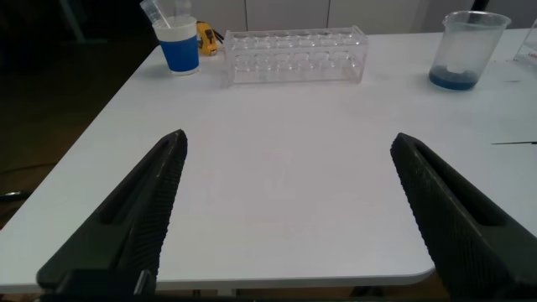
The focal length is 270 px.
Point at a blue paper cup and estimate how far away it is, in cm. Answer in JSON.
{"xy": [178, 39], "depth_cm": 47.6}
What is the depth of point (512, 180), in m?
0.293
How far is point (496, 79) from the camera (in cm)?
46.7
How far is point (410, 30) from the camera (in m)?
1.081
